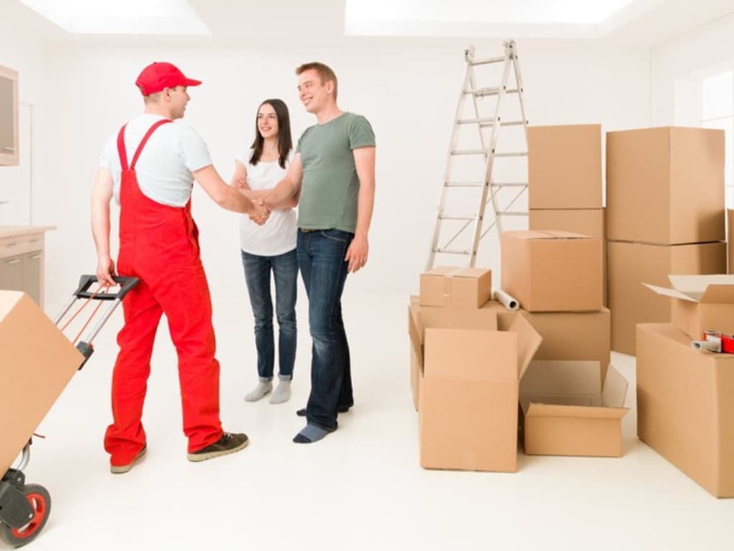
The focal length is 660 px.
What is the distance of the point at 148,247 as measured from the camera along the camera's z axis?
7.03 feet

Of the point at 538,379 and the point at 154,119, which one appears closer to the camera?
the point at 154,119

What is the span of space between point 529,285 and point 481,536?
4.24 feet

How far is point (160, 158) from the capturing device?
84.1 inches

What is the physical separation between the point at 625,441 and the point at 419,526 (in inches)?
42.9

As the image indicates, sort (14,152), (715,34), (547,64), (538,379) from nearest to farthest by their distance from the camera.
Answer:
(538,379)
(14,152)
(715,34)
(547,64)

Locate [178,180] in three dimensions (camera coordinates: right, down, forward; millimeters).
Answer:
(-629, -318, 2174)

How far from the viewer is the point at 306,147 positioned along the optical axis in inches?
105

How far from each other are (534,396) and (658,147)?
1.81 m

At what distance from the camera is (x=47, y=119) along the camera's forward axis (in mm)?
6323

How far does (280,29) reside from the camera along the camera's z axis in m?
5.83

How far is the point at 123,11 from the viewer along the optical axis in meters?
5.99

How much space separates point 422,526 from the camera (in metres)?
1.90

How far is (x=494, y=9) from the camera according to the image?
6120 millimetres

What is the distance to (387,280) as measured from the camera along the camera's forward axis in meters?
6.76

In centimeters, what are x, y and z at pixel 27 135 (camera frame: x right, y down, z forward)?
(-319, -132, 602)

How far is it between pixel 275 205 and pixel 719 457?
72.7 inches

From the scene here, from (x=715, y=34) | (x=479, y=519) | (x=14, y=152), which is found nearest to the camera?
(x=479, y=519)

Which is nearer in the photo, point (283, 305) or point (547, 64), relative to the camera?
point (283, 305)

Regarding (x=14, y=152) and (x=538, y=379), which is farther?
(x=14, y=152)

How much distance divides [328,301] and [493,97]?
4.59 metres

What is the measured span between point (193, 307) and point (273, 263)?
85 centimetres

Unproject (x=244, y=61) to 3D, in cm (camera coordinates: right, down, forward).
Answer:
(-121, -210, 644)
